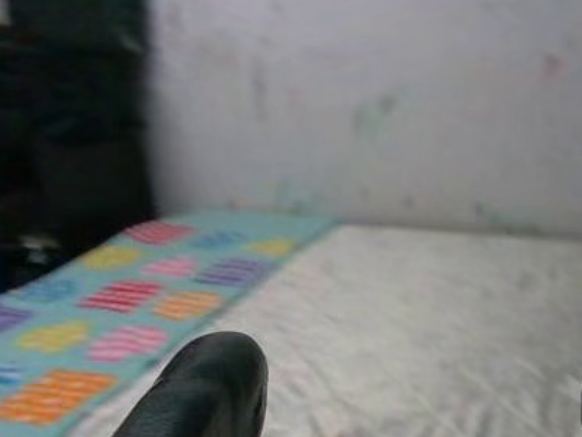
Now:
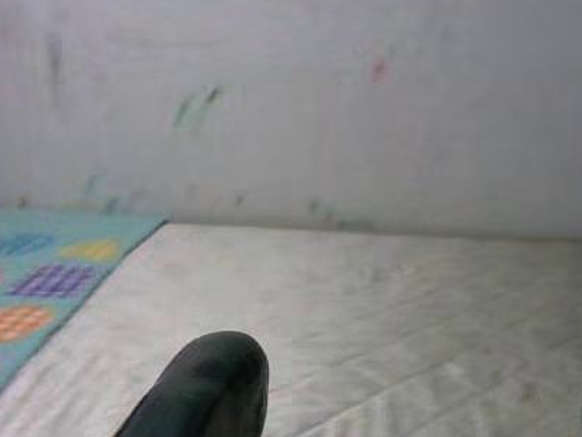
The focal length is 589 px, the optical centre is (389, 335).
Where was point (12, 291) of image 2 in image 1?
[199, 278]
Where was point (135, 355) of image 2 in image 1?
[271, 340]
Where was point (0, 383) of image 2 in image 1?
[163, 353]
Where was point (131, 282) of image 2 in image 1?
[292, 276]
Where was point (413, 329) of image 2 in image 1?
[543, 339]
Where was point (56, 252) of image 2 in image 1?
[242, 247]
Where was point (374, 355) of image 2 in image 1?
[490, 362]
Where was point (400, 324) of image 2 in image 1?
[531, 332]
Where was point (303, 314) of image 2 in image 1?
[435, 315]
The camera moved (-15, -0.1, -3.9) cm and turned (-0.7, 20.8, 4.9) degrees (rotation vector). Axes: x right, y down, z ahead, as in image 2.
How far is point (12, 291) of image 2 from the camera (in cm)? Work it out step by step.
Same point in image 1: (199, 278)
Lens distortion: small
With the camera's turn undone = (199, 278) rotated by (0.7, -20.8, -4.9) degrees = (-89, 288)
Shift in x = -89 − 12 = -101 px
Pixels from centre = -89 − 389 = -478 px
Depth = (focal length × move right − pixels from centre × move ahead) / shift = (589 × (-15) − (-478) × (-3.9)) / (-101) = (-8835 − 1864.2) / (-101) = -10699.2 / (-101) = 105.9 cm
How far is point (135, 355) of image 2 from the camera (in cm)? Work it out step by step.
Same point in image 1: (271, 340)
Lens distortion: small
With the camera's turn undone = (271, 340) rotated by (0.7, -20.8, -4.9) degrees = (20, 355)
Shift in x = 20 − 135 = -115 px
Pixels from centre = 20 − 389 = -369 px
Depth = (focal length × move right − pixels from centre × move ahead) / shift = (589 × (-15) − (-369) × (-3.9)) / (-115) = (-8835 − 1439.1) / (-115) = -10274.1 / (-115) = 89.3 cm
